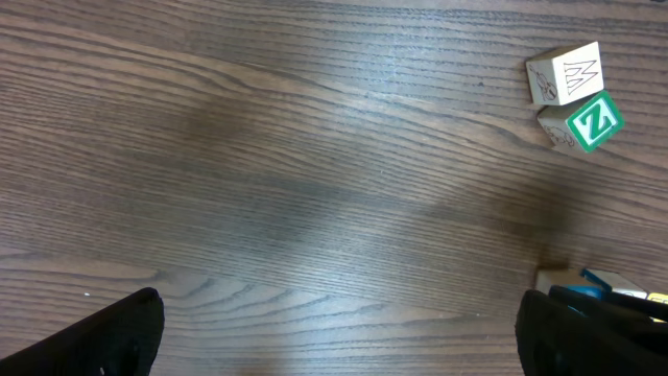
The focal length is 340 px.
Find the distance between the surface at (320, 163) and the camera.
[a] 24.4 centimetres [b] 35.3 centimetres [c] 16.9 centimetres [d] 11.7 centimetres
[a] 24.4 centimetres
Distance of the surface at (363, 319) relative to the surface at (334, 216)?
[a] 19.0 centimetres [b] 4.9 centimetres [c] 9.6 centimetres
[c] 9.6 centimetres
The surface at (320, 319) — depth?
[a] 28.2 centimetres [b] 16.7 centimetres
[a] 28.2 centimetres
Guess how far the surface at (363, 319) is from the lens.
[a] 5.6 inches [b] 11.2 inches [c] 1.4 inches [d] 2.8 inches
[b] 11.2 inches
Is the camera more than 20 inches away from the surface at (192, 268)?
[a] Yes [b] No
[b] No
